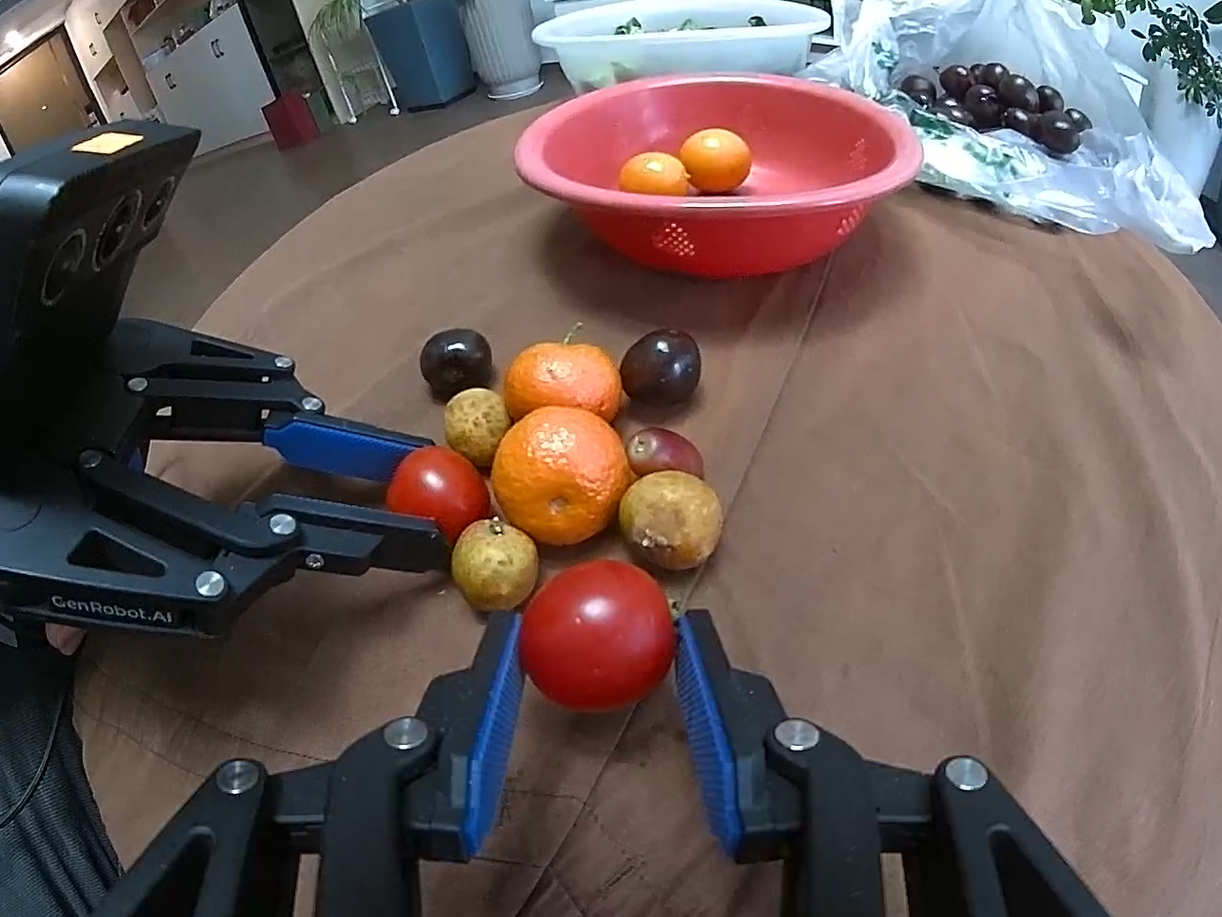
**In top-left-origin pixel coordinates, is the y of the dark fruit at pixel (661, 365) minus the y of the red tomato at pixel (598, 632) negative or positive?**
negative

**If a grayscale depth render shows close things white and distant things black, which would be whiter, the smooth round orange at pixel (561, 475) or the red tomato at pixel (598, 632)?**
the red tomato

